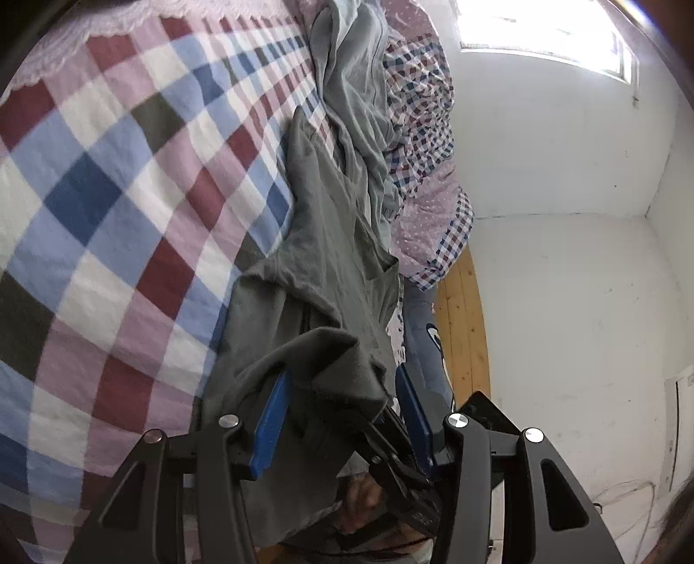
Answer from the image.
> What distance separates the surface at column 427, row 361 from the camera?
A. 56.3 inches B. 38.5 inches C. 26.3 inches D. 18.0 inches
B
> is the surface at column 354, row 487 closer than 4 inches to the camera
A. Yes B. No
B
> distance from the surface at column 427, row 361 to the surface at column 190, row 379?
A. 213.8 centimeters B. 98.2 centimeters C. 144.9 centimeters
B
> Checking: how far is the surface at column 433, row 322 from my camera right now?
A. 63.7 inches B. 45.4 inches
B
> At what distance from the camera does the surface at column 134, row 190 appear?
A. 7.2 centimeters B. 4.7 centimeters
A
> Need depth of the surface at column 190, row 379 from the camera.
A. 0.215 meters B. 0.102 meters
B
